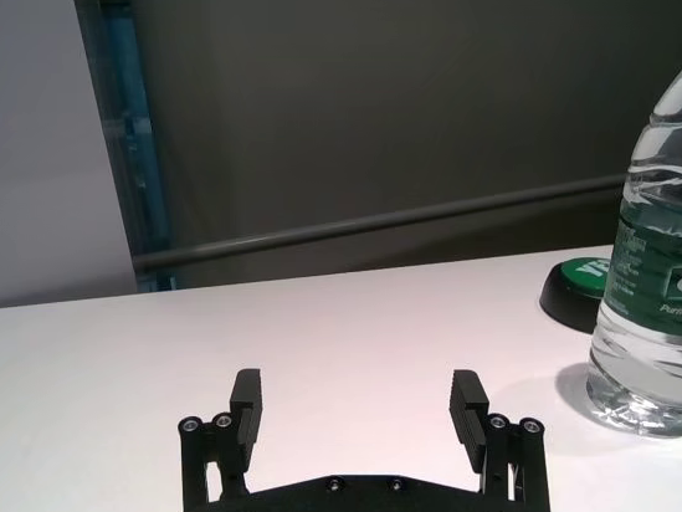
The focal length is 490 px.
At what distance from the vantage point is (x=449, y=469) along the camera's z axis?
0.267m

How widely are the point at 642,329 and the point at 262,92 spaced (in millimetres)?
723

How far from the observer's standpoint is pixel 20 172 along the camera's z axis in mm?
449

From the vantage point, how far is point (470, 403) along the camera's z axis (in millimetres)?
151

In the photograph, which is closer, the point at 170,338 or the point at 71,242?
the point at 170,338

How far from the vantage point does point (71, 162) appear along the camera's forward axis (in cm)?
45.8

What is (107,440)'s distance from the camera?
29.9cm

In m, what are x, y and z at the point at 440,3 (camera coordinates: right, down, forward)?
(0.175, -0.445, 0.858)

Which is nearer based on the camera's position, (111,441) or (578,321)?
(111,441)

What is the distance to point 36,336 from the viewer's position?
1.371ft

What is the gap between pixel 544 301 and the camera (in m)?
0.415

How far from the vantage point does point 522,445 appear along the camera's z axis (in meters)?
0.135

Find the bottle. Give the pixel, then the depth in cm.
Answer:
(671, 240), 24.3 cm

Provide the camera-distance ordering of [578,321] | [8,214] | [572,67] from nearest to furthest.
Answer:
1. [578,321]
2. [8,214]
3. [572,67]

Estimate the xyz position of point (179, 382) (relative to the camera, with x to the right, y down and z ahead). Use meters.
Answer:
(-0.117, 0.092, 0.350)

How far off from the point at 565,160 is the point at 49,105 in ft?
3.250

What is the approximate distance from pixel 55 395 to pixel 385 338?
247mm

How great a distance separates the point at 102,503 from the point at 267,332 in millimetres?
177
